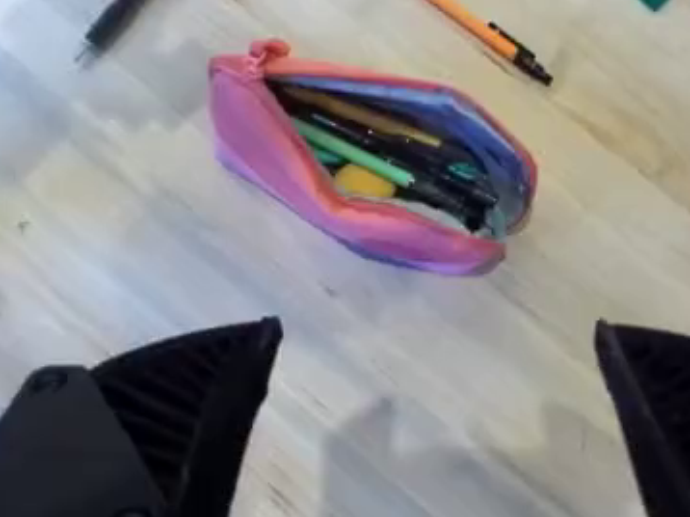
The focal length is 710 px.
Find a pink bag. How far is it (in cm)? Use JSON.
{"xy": [390, 232], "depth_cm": 42.5}
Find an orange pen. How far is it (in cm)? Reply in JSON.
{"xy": [488, 31], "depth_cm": 52.4}
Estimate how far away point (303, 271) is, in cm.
49.4
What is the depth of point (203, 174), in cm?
50.2
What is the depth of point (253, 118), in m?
0.437
